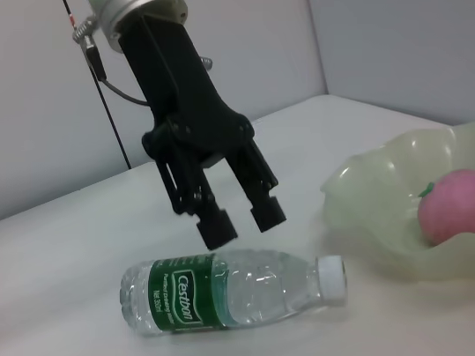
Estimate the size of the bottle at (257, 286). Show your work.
True span ≈ 18.0 cm
Endpoints: (119, 299), (345, 279)
Span in pixels = √((345 − 119)² + (299 − 279)²) = 227 px
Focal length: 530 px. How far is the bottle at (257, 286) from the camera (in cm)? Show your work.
Distance from the camera = focal length × true span / span in pixels = 530 × 18.0 / 227 = 42.0 cm
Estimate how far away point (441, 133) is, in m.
0.522
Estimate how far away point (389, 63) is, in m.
0.740
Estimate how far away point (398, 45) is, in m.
0.706
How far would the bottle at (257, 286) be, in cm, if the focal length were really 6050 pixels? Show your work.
Distance from the camera = focal length × true span / span in pixels = 6050 × 18.0 / 227 = 479.7 cm
